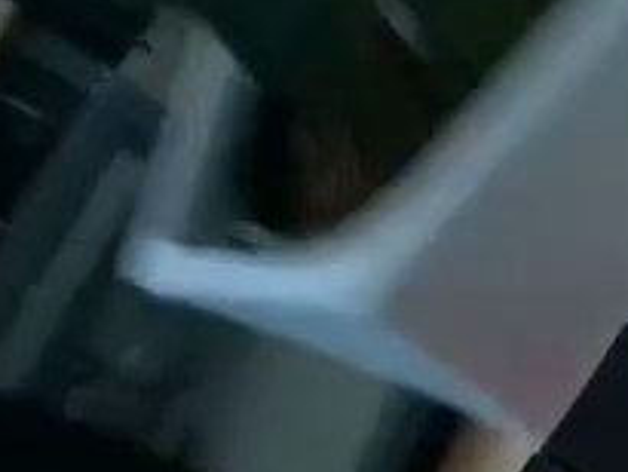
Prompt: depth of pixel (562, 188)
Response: around 5 inches

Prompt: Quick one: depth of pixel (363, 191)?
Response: around 7 inches

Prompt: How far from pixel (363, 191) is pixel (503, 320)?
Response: around 2 inches

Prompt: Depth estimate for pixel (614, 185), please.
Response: around 5 inches

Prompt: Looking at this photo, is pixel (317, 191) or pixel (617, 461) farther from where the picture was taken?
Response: pixel (317, 191)

